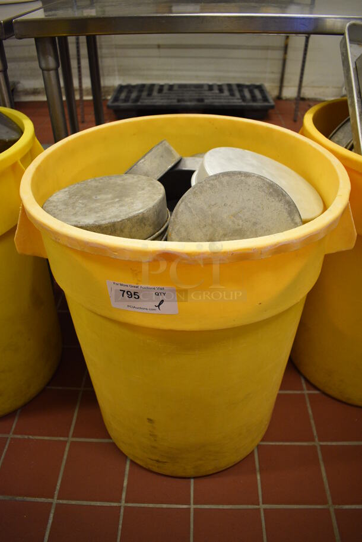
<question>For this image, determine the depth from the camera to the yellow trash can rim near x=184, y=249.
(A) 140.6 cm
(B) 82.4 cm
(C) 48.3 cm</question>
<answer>B</answer>
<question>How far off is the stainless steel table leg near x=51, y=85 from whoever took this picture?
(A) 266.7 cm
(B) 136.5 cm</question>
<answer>B</answer>
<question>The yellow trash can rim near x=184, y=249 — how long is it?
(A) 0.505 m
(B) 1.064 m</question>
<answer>A</answer>
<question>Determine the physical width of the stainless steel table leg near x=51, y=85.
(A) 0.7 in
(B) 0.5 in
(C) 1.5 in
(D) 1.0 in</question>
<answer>C</answer>
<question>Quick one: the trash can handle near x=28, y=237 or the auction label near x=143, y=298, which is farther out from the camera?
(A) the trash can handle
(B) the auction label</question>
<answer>A</answer>
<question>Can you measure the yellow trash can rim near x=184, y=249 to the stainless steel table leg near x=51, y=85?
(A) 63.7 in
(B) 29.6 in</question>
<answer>B</answer>
